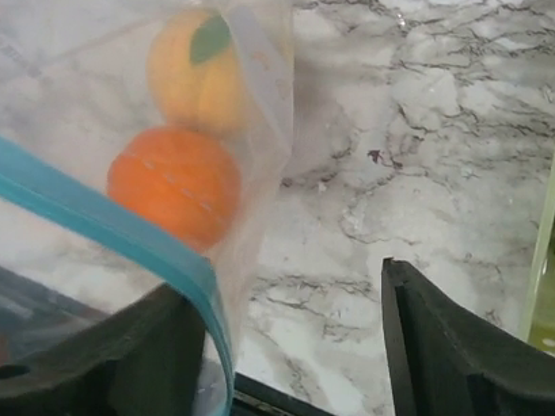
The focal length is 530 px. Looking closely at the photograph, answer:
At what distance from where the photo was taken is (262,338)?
1.424 ft

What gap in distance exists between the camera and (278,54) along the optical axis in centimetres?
37.5

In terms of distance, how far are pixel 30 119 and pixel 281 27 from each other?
0.820ft

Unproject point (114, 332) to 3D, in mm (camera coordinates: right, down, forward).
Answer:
(-28, 22, 95)

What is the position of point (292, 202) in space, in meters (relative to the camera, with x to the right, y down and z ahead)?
(0.012, -0.004, 0.396)

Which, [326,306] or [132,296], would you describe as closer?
[326,306]

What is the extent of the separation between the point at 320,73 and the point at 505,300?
0.198 metres

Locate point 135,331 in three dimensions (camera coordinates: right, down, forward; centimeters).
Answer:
(-2.5, 2.2, 9.6)

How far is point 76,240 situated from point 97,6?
0.669 feet

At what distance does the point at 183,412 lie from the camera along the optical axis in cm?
12.2

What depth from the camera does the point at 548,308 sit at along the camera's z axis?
327mm

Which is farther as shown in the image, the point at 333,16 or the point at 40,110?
the point at 40,110

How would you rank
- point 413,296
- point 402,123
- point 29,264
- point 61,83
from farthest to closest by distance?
point 29,264
point 61,83
point 402,123
point 413,296

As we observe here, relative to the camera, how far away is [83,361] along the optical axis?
0.083 m

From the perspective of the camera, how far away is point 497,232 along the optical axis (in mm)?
337

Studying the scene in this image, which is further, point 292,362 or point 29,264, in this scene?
point 29,264

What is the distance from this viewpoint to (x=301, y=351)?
0.421m

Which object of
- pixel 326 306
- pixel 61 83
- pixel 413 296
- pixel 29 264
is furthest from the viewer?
pixel 29 264

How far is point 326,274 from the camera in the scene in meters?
0.396

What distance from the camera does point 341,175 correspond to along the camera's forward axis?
1.230 feet

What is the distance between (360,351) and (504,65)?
227 millimetres

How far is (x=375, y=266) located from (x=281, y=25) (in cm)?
18.3

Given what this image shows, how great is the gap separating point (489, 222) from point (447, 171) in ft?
0.143
